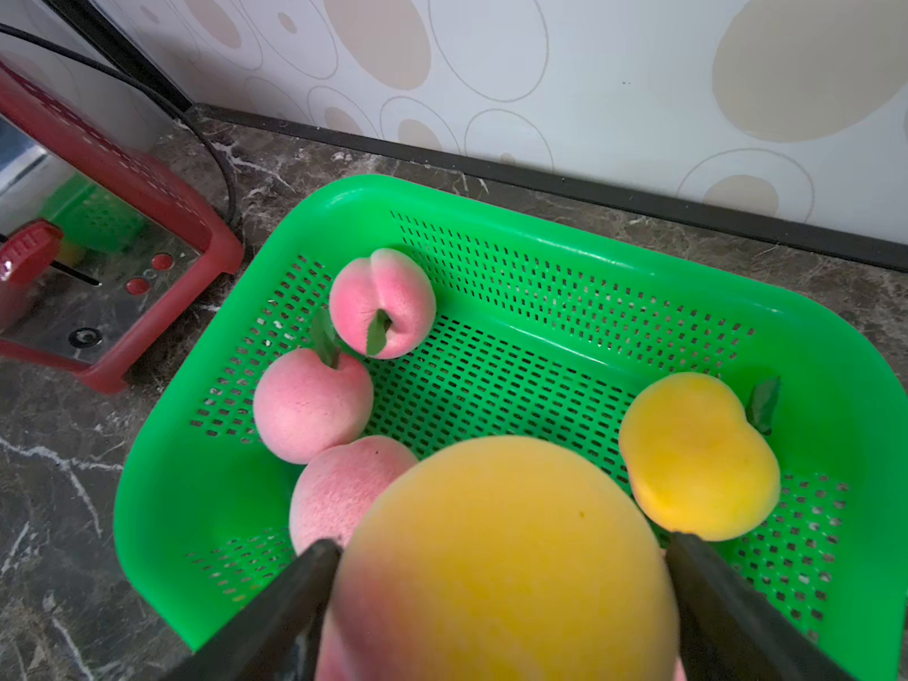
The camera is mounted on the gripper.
**Say whether the arm needs to shift left or right to align with the bright green perforated plastic basket @ x=574, y=315. Answer in a sentence.**
The lateral correction needed for the bright green perforated plastic basket @ x=574, y=315 is to the right.

**my fingertips and the pink peach @ x=312, y=400: how far apart? Use centimeters. Answer in a sentence.**
The Euclidean distance from the gripper fingertips to the pink peach @ x=312, y=400 is 19.5cm.

**how far ahead of the gripper tips is the bright green perforated plastic basket @ x=574, y=315 along its axis
Use centimeters. Answer in a sentence.**
Depth-wise, along the approach, the bright green perforated plastic basket @ x=574, y=315 lies in front of the fingers by 17.9cm.

